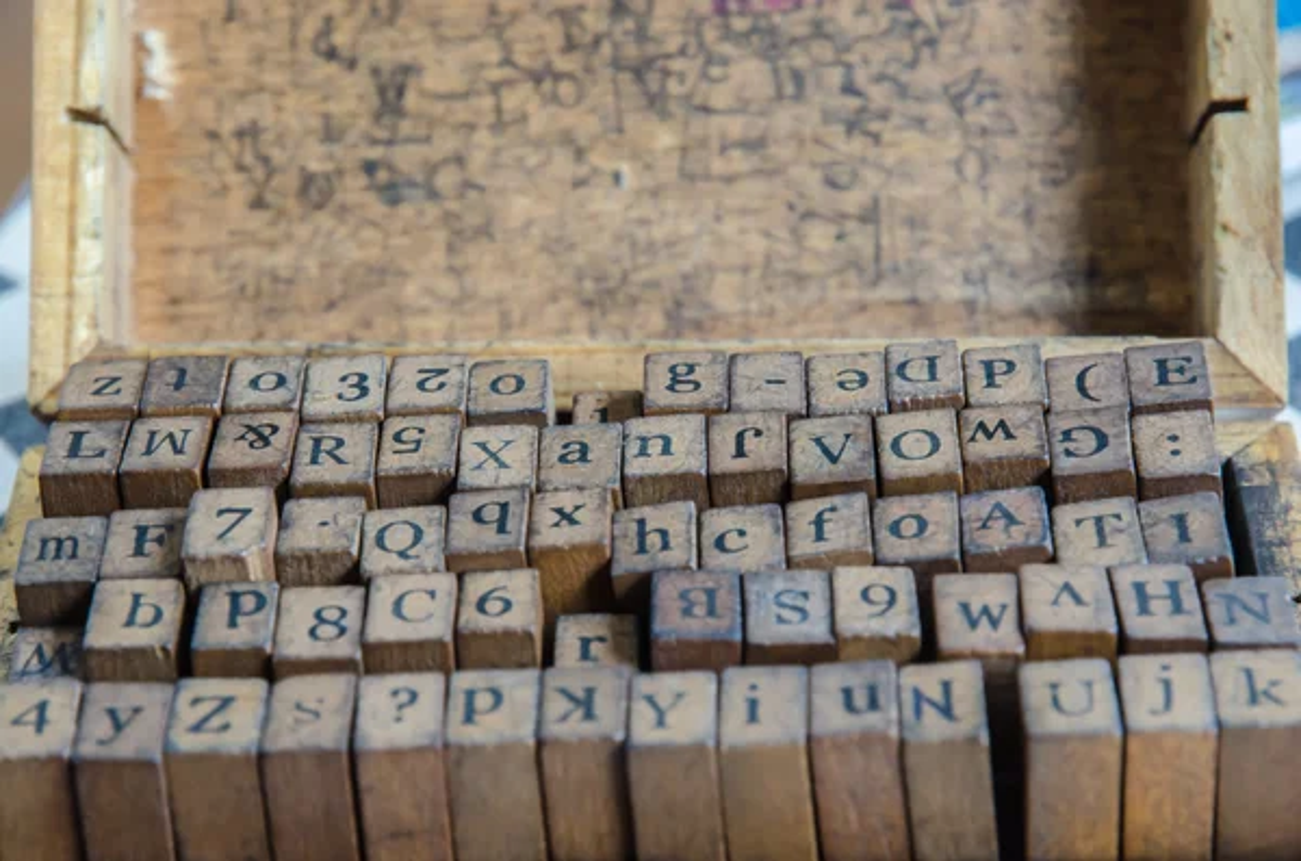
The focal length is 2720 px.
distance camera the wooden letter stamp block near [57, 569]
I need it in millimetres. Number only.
304
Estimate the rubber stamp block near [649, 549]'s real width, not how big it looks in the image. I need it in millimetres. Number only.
10
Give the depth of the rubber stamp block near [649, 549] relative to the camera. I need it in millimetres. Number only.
300
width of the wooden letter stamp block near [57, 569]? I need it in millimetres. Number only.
9
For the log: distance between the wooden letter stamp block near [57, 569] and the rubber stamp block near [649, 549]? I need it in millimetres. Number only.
66
